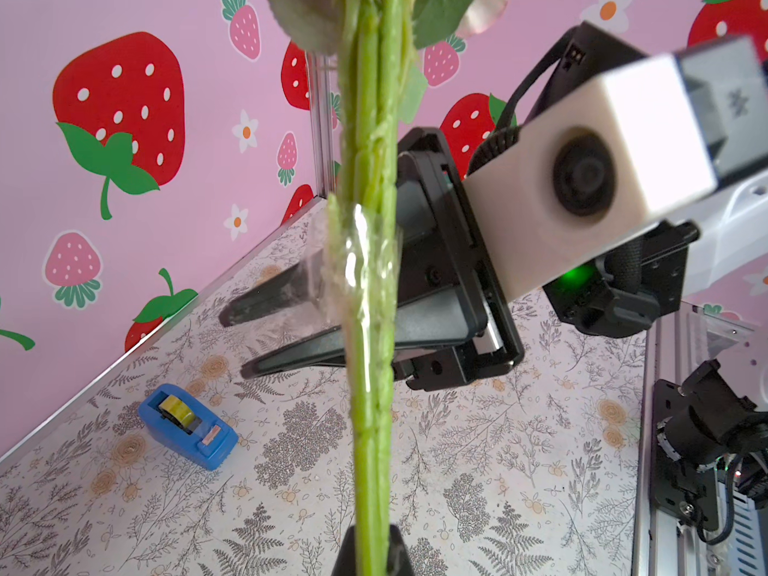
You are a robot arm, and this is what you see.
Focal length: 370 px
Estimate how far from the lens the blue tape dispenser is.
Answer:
18 inches.
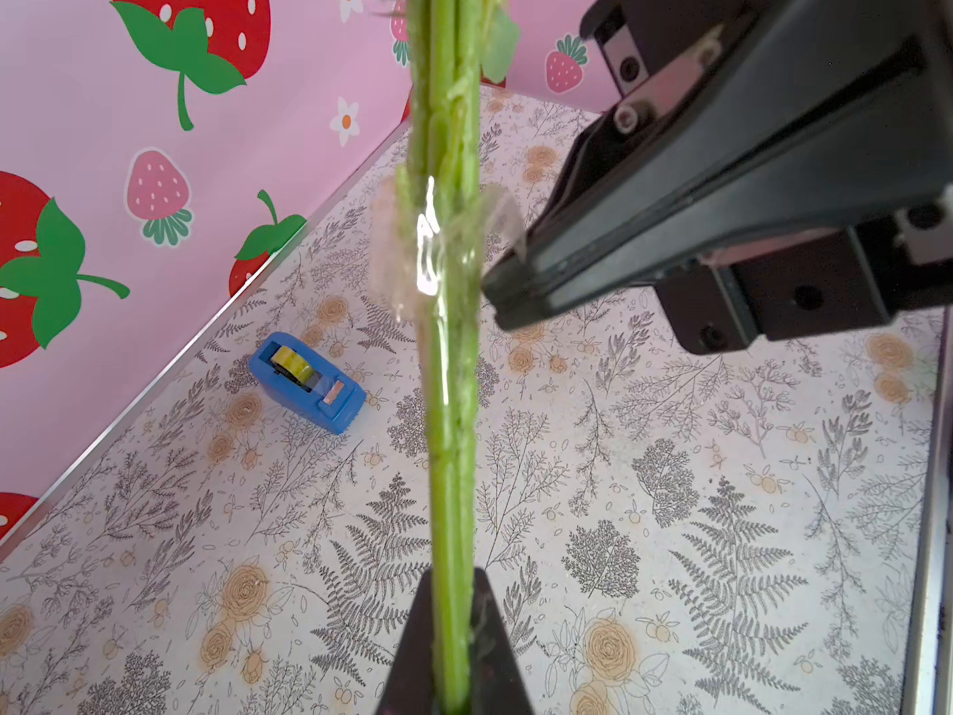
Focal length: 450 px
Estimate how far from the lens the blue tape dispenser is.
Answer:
18 inches.
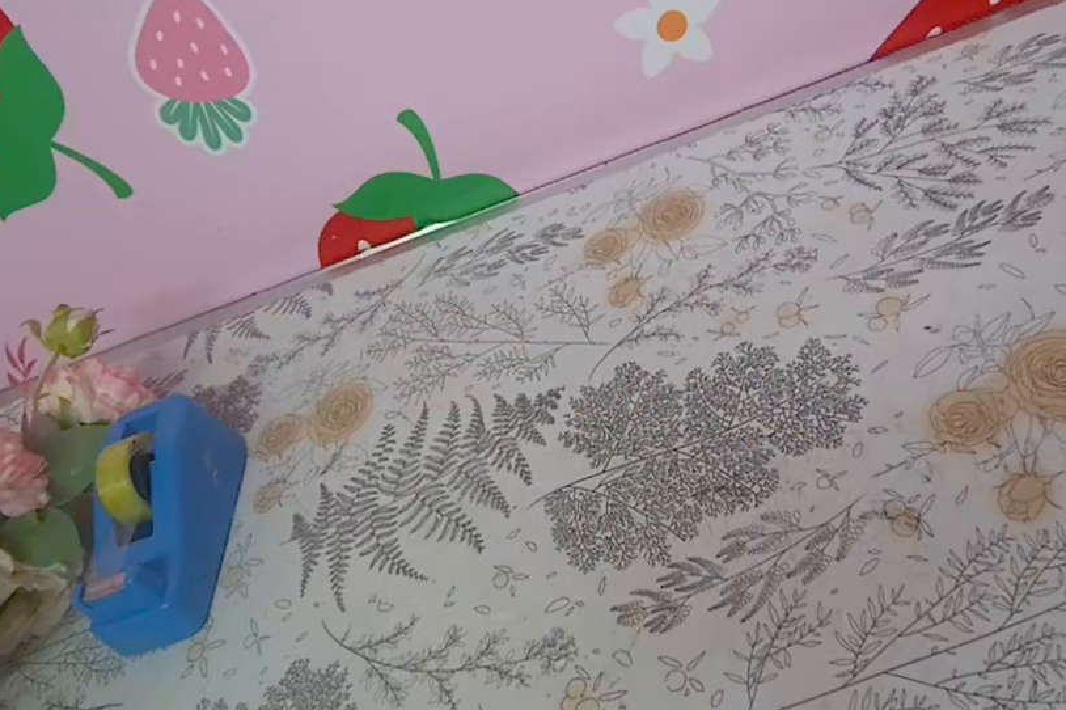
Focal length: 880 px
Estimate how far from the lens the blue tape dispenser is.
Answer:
18 inches.
